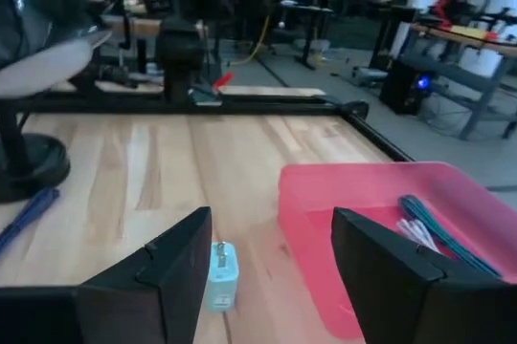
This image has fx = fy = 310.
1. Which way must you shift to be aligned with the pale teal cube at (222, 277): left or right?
Left
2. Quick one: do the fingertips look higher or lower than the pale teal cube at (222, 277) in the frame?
Higher
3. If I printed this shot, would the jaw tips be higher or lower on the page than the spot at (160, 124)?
Lower
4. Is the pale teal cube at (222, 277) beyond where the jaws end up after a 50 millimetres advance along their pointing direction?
Yes
